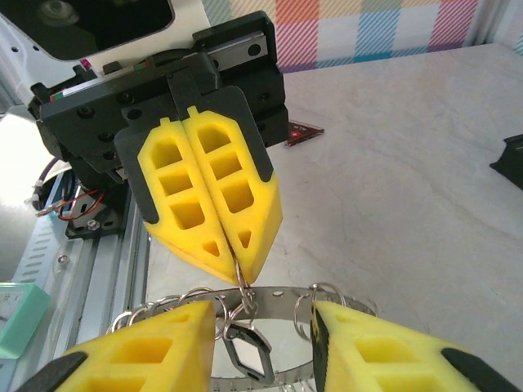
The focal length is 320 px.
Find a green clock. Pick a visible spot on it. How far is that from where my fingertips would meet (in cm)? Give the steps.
Where the fingertips would meet: pixel (262, 318), depth ≈ 9.3 cm
Green clock: pixel (24, 302), depth ≈ 29.4 cm
Forward = object depth - fingertip depth = 29.4 - 9.3 = 20.1 cm
Right of the fingertips ≈ -21.7 cm
Down from the fingertips ≈ 6.2 cm
Distance = √(forward² + right² + down²) = √(20.1² + (-21.7)² + 6.2²) = 30.2 cm
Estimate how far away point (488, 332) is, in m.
0.274
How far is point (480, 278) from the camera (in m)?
0.310
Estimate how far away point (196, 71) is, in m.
0.125
